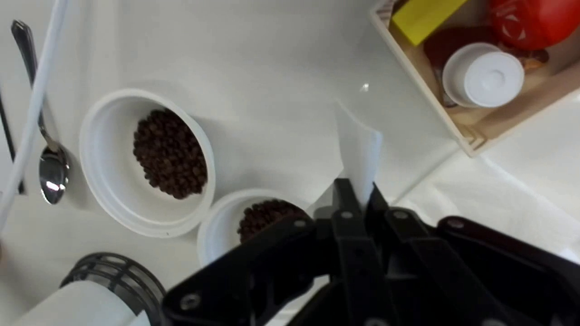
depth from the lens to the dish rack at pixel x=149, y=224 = not in this picture
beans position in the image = x=170, y=154
